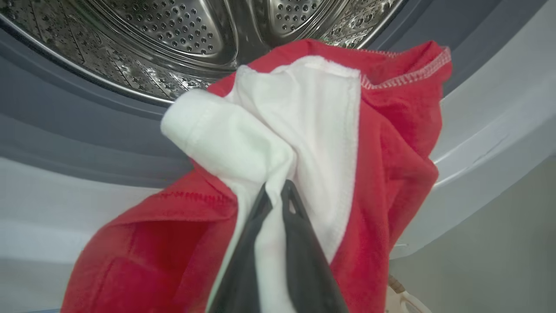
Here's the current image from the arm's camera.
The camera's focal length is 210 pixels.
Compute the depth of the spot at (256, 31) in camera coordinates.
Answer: Approx. 380 millimeters.
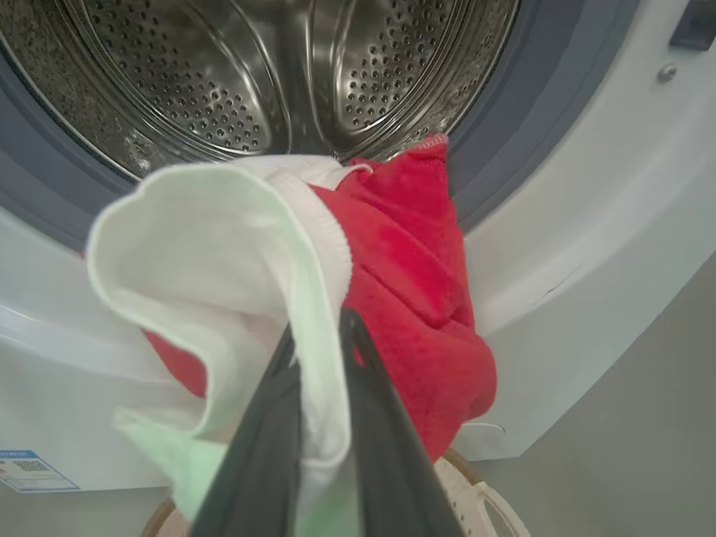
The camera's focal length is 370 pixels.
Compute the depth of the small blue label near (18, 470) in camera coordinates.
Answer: Approx. 315 millimeters.
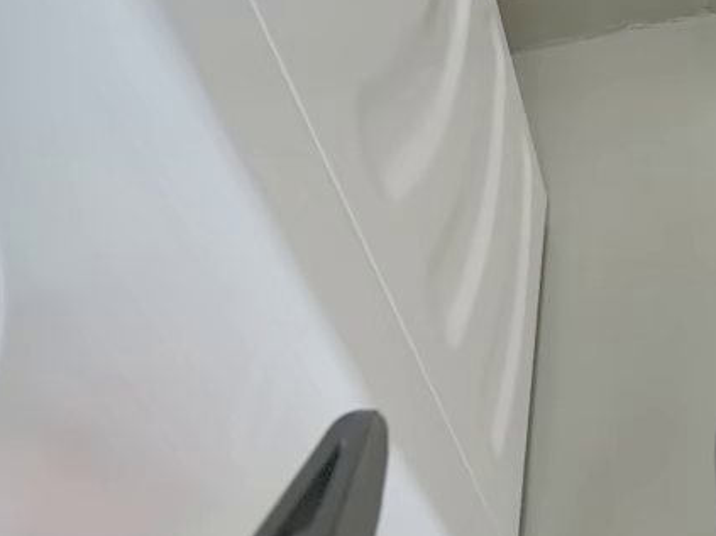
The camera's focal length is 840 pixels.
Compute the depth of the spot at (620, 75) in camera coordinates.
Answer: Approx. 858 millimeters.
